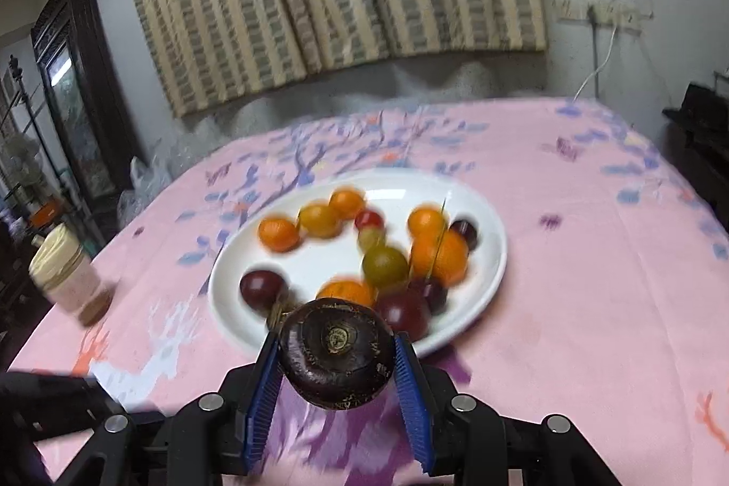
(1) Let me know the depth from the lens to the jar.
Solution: 11.6 inches
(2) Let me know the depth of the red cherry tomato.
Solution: 12.0 inches
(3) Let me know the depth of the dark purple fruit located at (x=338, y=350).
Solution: 4.3 inches
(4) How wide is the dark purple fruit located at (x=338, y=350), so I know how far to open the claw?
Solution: 1.6 inches
